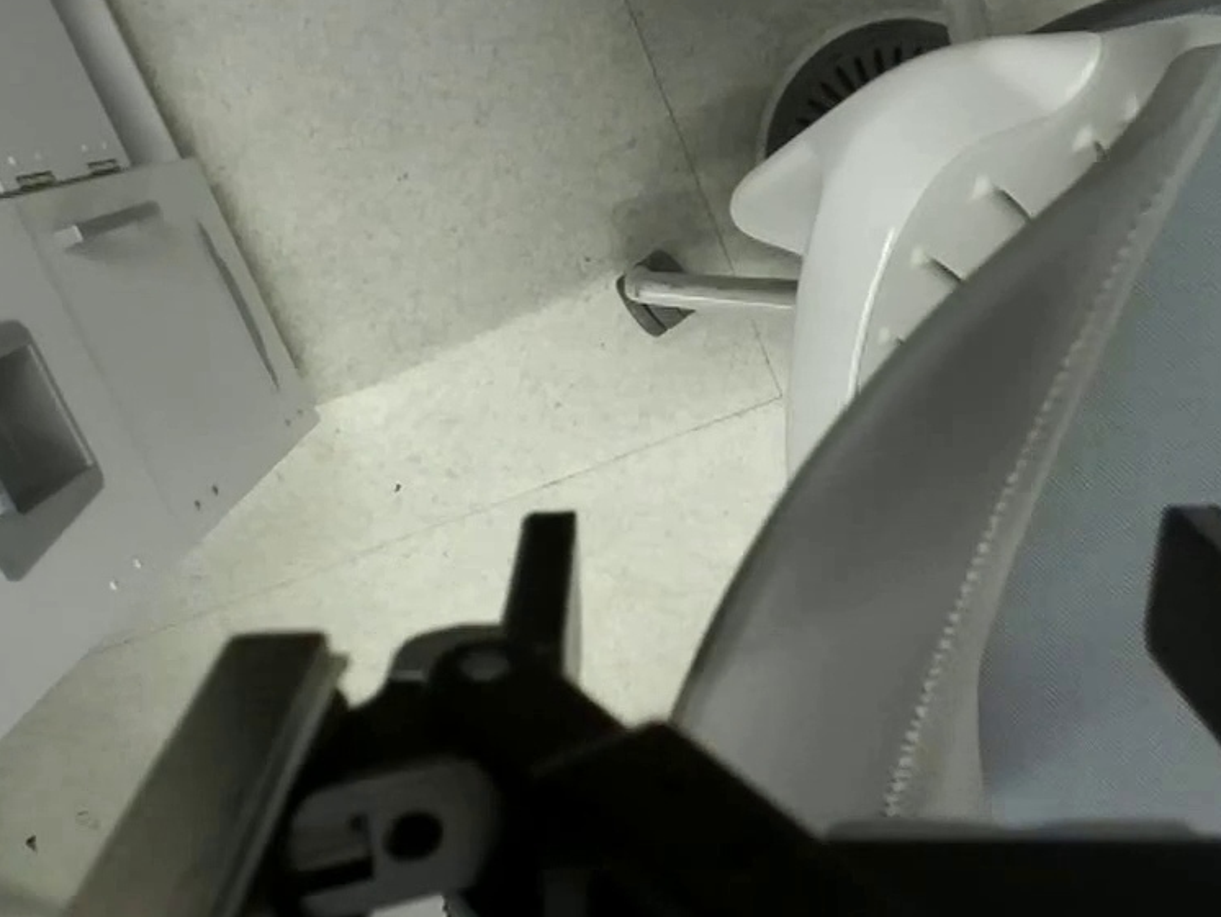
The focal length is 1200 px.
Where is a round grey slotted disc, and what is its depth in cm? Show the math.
Position in the image: (865, 49)
Endpoints: (767, 116), (924, 18)
Apparent span = √((924 − 767)² + (116 − 18)²) = 185 px
Physical span ≈ 15.6 cm
Distance from the camera = focal length × physical span ÷ apparent span = 1200 × 15.6 ÷ 185 = 101.2 cm
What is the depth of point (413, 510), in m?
1.19
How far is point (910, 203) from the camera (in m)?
0.45
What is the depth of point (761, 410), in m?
1.14
